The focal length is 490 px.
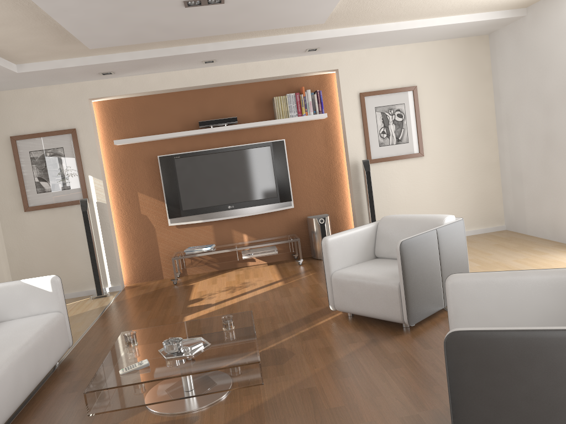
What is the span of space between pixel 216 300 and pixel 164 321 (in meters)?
0.64

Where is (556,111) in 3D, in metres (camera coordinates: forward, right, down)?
(5.14, 2.87, -1.06)

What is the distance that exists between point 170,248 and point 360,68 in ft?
10.8

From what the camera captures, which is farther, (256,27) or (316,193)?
(316,193)

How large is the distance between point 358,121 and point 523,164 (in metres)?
2.03

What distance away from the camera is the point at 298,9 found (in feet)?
13.2

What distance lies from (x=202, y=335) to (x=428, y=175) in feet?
13.7

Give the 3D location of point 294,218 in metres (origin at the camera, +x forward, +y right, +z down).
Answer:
(6.38, 0.15, 0.09)

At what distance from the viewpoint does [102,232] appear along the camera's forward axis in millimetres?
5886

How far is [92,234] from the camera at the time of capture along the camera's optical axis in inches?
223

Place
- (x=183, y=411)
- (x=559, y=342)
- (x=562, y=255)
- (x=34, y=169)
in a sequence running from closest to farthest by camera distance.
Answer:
(x=559, y=342) < (x=183, y=411) < (x=562, y=255) < (x=34, y=169)

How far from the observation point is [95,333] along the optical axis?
4.39 meters

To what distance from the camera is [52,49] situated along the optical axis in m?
4.50

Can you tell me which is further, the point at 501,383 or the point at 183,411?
the point at 183,411

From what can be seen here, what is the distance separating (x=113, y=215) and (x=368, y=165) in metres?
3.22

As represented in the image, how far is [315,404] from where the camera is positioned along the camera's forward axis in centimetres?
263

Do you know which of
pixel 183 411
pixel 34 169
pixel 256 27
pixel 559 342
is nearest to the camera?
pixel 559 342

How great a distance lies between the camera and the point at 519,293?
7.42ft

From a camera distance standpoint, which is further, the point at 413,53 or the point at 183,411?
the point at 413,53

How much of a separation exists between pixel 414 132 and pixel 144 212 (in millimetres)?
3545

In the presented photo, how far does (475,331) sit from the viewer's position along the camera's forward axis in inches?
65.7

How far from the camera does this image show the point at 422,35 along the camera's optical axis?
5.67 m

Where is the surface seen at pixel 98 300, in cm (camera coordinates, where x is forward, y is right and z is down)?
(560, -211, 101)
